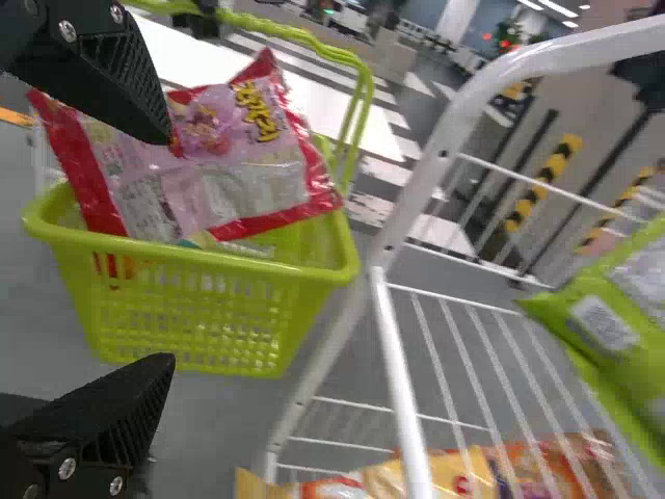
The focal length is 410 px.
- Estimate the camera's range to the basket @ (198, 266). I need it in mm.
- Maybe 312 mm.
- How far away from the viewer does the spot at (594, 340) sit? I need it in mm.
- 276 mm or so.
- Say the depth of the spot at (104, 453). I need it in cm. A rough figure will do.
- It's roughly 10 cm from the lens.
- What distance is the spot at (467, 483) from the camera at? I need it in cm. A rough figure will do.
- It's 37 cm away.
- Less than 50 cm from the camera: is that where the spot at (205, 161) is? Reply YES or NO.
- YES
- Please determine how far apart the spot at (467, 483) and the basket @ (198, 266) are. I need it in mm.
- ~309 mm
